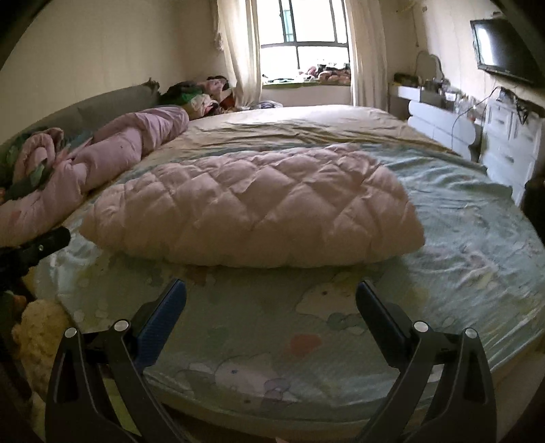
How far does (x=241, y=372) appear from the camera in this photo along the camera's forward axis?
0.175 meters

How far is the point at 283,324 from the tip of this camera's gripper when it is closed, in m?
0.118

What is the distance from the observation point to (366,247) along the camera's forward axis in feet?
0.772

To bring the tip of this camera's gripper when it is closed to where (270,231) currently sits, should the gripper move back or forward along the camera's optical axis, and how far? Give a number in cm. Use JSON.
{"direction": "forward", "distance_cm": 11.9}

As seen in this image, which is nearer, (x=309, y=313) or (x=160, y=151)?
(x=309, y=313)

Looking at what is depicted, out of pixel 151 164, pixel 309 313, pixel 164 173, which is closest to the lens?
pixel 309 313

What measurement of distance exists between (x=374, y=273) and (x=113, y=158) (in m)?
1.087

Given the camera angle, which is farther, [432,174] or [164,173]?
[432,174]

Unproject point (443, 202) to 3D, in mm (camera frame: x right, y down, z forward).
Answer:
(375, -47, 340)

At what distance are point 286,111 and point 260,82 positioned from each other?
1363 millimetres

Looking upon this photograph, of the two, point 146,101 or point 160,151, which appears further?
point 146,101

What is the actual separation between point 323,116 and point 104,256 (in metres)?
1.245

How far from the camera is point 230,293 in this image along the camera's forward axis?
25.9 cm

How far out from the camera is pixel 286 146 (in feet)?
2.342

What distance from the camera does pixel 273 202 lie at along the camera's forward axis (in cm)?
26.4

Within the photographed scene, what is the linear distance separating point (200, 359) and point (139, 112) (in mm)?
1264

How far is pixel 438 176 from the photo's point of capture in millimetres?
429

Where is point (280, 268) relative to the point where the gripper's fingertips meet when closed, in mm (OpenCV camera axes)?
(11, 25, 155)

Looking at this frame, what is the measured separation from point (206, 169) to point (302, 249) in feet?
0.730

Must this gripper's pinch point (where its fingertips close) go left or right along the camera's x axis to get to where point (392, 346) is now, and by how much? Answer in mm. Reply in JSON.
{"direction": "right", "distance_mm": 46}

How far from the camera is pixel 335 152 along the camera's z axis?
1.255 ft

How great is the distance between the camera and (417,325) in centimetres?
6.0

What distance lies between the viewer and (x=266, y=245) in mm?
251

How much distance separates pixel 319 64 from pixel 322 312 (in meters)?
3.197

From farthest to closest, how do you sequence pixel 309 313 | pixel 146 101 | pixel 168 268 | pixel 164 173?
pixel 146 101
pixel 164 173
pixel 168 268
pixel 309 313

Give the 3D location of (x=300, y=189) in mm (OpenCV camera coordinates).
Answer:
(38, -46, 272)

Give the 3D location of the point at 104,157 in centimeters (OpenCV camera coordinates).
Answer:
(-77.8, -31.1, 70.4)
